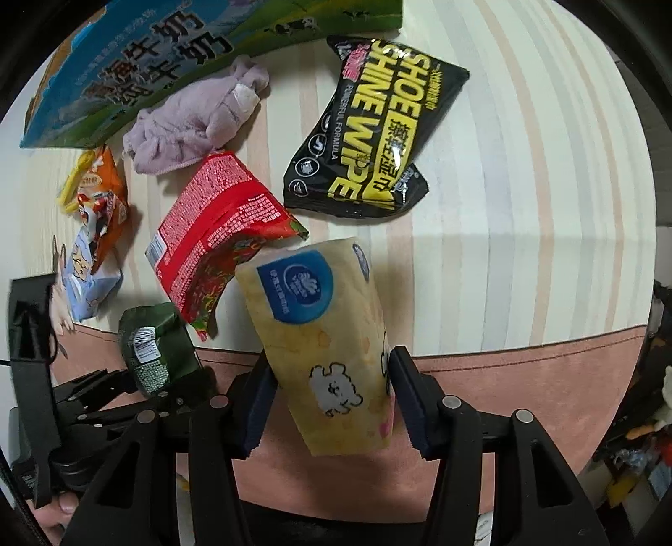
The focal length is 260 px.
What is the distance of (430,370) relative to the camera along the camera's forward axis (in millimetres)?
152

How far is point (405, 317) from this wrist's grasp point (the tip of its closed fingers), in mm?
46

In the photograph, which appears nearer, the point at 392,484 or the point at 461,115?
the point at 461,115

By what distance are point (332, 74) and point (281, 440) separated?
0.900 feet

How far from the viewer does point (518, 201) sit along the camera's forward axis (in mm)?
118

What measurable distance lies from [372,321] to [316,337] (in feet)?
0.07

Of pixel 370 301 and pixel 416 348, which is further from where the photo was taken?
pixel 416 348

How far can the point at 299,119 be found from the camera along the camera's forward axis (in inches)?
5.25

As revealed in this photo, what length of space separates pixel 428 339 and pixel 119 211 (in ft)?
0.86

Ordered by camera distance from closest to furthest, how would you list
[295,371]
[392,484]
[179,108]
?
[295,371] < [179,108] < [392,484]

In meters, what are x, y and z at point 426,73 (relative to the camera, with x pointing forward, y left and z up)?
(0.096, -0.047, 0.110)

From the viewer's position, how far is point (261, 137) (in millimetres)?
140

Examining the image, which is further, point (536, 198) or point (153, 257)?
point (153, 257)

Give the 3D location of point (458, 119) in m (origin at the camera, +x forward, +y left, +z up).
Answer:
(0.115, -0.070, 0.094)

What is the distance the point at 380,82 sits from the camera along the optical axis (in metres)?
0.10

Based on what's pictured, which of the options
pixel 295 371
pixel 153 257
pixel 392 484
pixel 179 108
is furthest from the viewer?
pixel 392 484

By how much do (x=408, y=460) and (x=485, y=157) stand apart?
0.23 meters

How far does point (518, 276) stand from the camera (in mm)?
128

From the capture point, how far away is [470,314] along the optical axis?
0.458 ft

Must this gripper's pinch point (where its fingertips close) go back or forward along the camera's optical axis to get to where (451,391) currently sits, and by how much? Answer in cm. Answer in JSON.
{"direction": "forward", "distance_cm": 2.3}

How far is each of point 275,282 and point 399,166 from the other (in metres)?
0.08

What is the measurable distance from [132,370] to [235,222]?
0.15m

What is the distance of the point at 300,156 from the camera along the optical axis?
4.90 inches

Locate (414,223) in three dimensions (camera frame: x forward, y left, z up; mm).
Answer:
(135, -43, 32)

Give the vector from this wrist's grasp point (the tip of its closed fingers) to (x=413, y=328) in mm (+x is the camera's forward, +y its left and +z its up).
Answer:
(19, -45, 9)

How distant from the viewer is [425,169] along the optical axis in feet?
0.41

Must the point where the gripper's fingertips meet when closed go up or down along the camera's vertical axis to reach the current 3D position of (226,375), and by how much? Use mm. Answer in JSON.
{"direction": "down", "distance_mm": 40}
